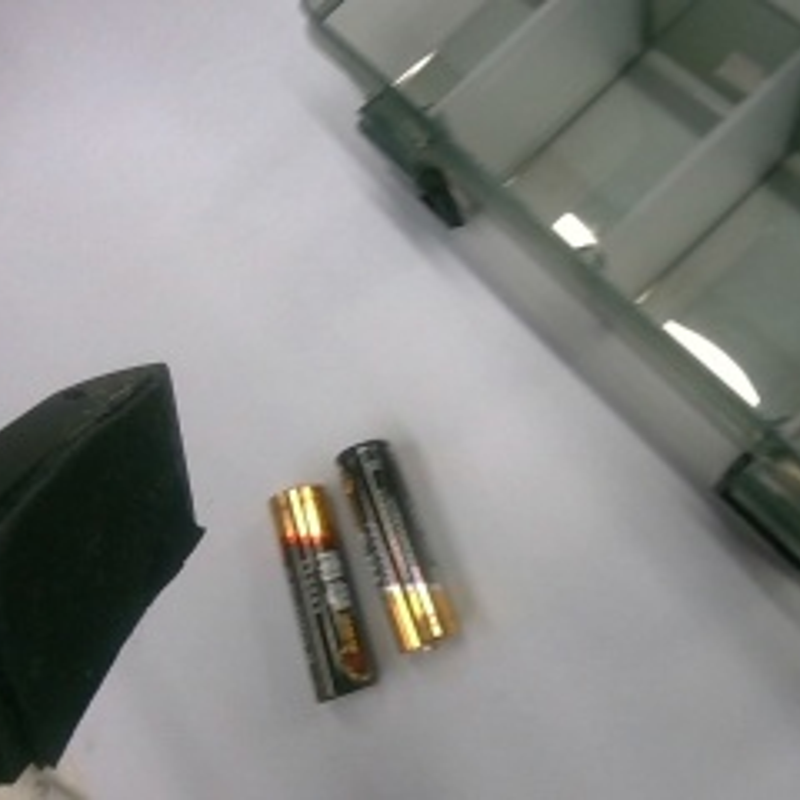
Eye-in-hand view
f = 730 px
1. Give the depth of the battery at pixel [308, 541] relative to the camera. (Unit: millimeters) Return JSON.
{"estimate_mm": 170}
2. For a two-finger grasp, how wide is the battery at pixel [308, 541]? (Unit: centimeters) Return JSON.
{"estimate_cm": 1.2}
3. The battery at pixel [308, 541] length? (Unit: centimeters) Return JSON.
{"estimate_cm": 4.8}
